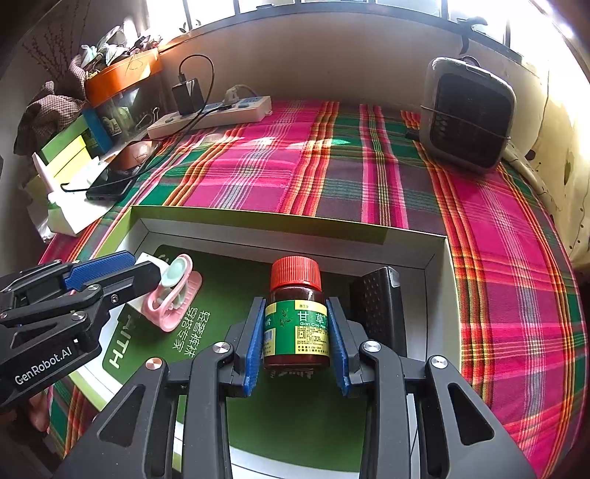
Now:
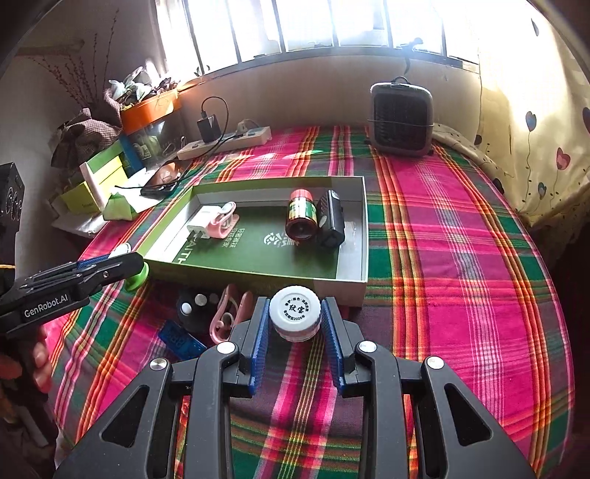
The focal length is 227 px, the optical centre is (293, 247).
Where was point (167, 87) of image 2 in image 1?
[143, 47]
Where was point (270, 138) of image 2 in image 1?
[269, 113]
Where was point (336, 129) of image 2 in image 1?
[362, 109]
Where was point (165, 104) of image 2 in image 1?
[139, 67]
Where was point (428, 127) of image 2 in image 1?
[506, 140]
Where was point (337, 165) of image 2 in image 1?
[376, 173]
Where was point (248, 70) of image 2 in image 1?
[247, 23]
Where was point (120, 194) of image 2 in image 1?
[56, 205]
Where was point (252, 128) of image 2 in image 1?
[245, 97]
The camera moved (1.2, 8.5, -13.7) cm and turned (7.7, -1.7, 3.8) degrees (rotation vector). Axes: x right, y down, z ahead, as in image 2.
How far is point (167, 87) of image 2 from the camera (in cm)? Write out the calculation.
Same point in image 1: (143, 47)
Lens distortion: too large to triangulate
Depth by eye ≈ 49.5 cm
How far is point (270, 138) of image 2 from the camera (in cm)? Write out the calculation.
Same point in image 1: (269, 113)
Lens distortion: too large to triangulate
Depth by eye ≈ 50.4 cm
